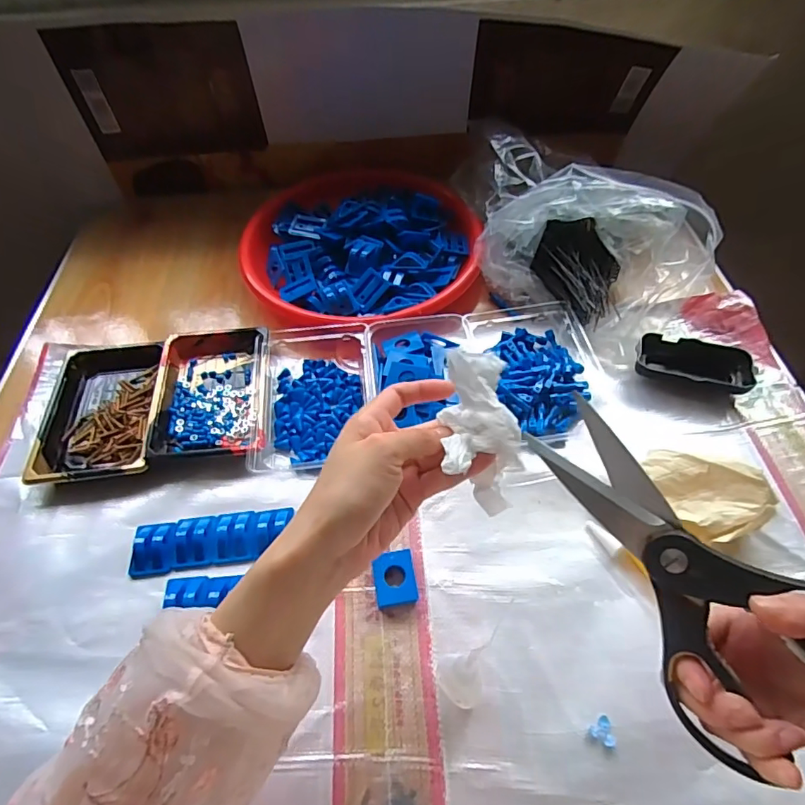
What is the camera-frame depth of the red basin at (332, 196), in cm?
63.8
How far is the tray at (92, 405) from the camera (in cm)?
51.2
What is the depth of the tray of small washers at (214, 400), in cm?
51.8
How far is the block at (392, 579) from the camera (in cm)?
40.7
